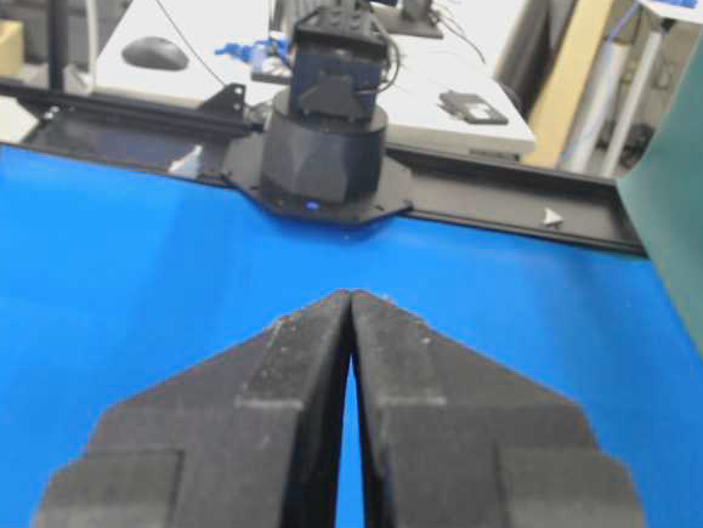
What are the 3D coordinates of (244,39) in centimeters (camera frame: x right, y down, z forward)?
(-17.5, -36.8, 130.0)

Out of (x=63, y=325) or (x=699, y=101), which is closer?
(x=63, y=325)

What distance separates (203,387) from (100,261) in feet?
1.976

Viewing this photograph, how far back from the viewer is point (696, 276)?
2.462 ft

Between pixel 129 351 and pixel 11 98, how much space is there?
1.639ft

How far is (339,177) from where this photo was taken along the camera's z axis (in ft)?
2.559

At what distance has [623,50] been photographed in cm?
238.5

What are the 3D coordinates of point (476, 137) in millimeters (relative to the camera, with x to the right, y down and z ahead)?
(183, -185, 1159)

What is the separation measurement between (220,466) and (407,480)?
19 mm

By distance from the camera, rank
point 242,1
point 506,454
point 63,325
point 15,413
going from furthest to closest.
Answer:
point 242,1, point 63,325, point 15,413, point 506,454

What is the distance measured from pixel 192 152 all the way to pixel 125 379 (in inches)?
14.46

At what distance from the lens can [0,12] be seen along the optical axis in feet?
9.764

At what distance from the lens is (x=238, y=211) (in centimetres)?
77.5

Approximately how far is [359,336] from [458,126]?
1.076 metres

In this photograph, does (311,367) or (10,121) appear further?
(10,121)

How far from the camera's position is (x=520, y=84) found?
97.30 inches

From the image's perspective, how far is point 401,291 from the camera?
0.708 meters

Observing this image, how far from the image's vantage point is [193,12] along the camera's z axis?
1.380 m

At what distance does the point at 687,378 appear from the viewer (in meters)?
0.676

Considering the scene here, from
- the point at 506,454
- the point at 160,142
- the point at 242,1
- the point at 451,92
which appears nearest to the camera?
the point at 506,454

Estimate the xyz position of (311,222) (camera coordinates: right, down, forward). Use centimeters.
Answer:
(-3.9, -4.1, 78.0)

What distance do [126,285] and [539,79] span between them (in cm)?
205.7

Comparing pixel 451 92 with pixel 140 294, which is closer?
pixel 140 294
